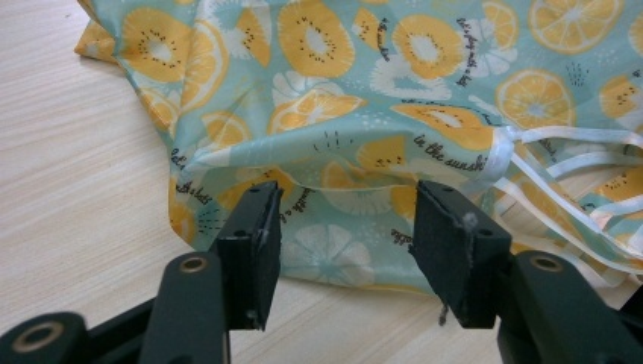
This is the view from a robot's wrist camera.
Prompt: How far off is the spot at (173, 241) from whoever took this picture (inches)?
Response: 6.5 in

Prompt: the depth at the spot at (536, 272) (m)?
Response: 0.063 m

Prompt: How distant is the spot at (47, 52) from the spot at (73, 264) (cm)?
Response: 18.9 cm

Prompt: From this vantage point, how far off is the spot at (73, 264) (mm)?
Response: 153 mm

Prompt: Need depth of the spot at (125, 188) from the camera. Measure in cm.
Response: 18.0 cm

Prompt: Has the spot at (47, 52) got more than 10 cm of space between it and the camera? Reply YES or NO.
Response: YES

